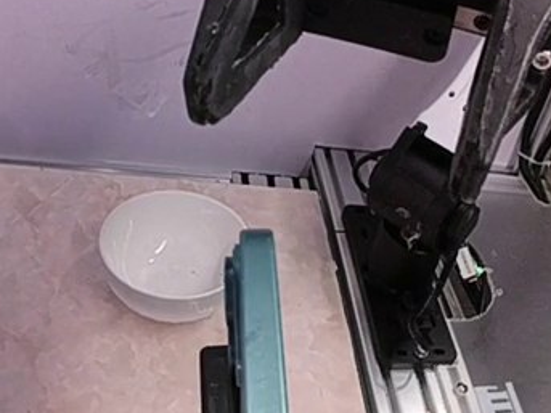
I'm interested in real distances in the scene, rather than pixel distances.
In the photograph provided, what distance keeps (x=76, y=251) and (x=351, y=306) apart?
0.249 meters

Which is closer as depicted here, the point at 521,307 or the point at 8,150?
the point at 521,307

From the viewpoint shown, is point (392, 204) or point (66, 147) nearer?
point (392, 204)

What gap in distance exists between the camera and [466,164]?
109 mm

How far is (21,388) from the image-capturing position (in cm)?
36.8

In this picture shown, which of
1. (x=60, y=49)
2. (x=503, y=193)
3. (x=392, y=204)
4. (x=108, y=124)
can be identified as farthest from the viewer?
(x=503, y=193)

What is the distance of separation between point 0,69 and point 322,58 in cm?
36.1

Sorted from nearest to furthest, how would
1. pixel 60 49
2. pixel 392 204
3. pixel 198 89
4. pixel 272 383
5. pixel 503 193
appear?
pixel 272 383, pixel 198 89, pixel 392 204, pixel 60 49, pixel 503 193

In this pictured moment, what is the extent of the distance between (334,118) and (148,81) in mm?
221

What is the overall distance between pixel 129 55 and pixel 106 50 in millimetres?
25

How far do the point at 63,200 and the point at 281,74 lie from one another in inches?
10.70

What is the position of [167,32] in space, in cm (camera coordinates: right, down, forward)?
(-11.4, -18.3, 57.5)

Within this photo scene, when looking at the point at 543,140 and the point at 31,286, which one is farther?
the point at 543,140

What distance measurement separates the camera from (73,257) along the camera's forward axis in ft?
1.567

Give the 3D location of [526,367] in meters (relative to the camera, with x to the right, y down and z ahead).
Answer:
(0.224, 0.145, 0.463)

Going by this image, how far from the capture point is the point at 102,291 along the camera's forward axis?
456 mm

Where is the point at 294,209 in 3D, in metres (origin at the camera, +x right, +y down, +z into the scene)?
(0.020, 0.003, 0.588)

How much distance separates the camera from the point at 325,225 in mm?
577

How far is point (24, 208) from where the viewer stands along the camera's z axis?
51.2 cm

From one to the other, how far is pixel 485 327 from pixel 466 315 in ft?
0.070

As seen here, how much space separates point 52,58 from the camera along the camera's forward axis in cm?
57.3

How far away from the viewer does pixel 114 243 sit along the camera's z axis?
427 mm

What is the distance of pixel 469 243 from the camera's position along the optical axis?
0.573 metres
